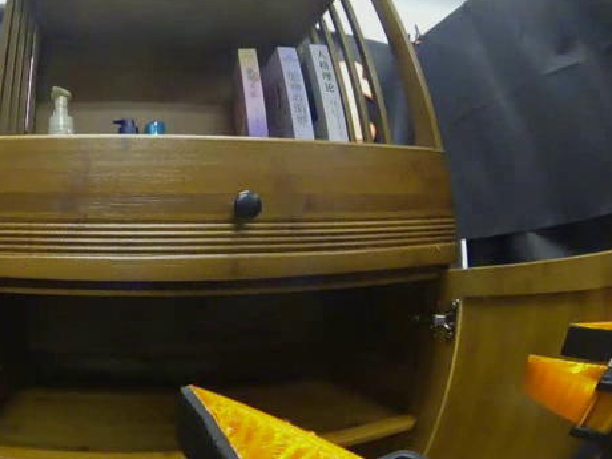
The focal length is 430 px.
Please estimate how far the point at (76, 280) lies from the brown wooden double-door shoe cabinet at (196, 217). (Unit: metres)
0.114 m
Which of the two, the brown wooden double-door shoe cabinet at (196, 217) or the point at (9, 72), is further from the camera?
the point at (9, 72)
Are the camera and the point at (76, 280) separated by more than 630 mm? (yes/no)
no
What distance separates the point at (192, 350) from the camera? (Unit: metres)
0.660 m
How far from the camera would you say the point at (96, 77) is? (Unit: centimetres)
63.9 cm
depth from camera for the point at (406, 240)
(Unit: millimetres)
437 mm
